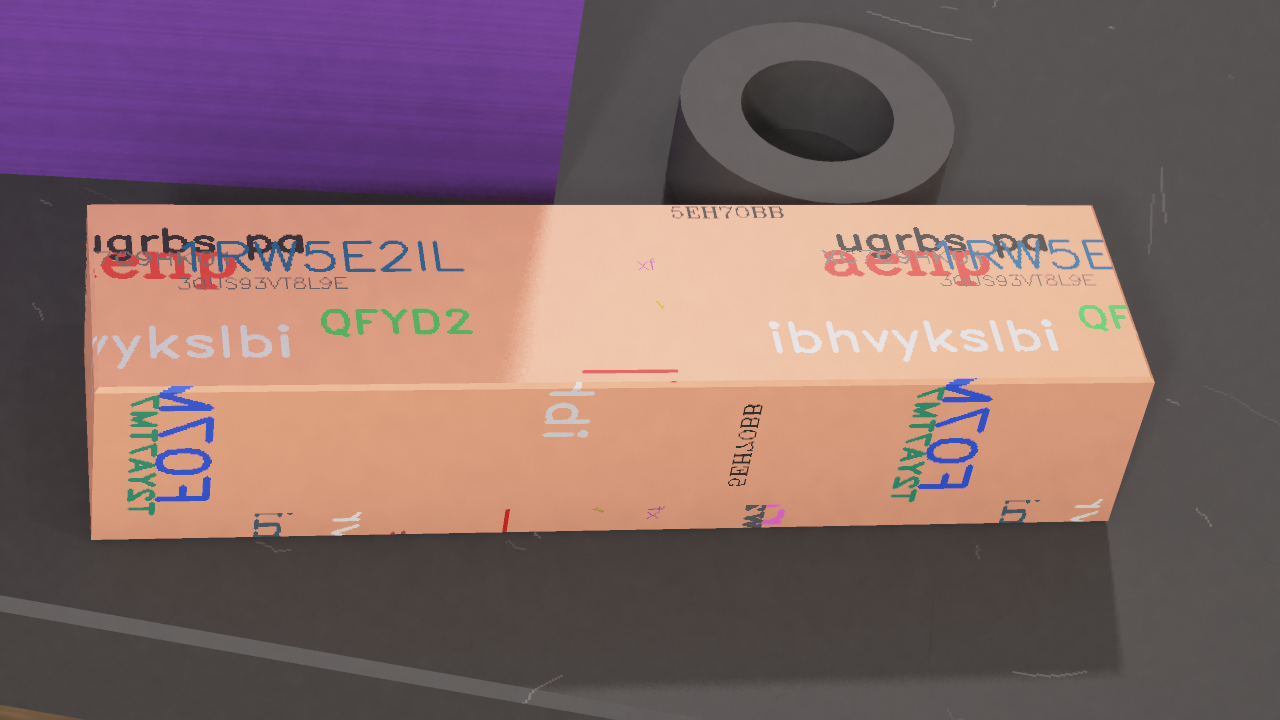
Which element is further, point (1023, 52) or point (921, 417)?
point (1023, 52)

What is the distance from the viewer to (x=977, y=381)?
0.600m

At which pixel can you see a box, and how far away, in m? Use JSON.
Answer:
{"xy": [601, 368], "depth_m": 0.590}

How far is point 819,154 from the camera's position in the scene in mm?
701

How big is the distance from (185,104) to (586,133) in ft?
0.292

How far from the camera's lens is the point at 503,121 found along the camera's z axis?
66.2cm

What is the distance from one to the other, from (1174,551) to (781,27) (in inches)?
5.73

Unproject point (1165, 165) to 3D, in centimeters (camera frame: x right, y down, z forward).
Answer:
(11.3, -4.2, 71.3)

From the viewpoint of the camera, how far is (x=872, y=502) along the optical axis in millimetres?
619

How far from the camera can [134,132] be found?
65.8 cm

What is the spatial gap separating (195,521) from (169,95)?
9.9 cm

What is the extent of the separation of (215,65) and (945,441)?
161 millimetres

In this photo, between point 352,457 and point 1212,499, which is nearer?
point 352,457

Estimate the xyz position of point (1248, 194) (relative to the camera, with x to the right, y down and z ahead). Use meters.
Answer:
(0.131, -0.036, 0.710)

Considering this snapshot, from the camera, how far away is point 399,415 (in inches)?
23.02

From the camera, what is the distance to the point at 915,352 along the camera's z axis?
0.603m

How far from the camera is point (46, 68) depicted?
2.116ft

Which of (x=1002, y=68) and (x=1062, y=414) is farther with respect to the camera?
(x=1002, y=68)
